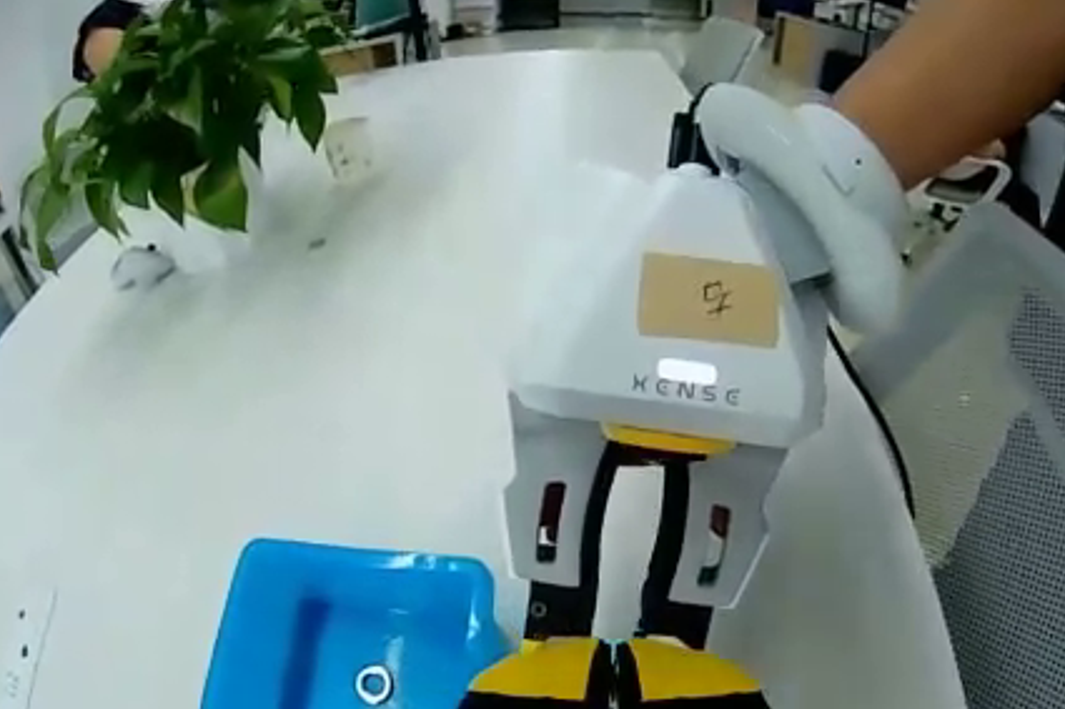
Suppose a robot drags the blue container at (324,625) a little to the right. Relative to the image, is that toward the centre or away from the centre? toward the centre
Suppose the potted plant gets nudged to the left in the picture; would it end up more centred? no
Because of the potted plant, which side of the frame is the risky lane, left or right? left
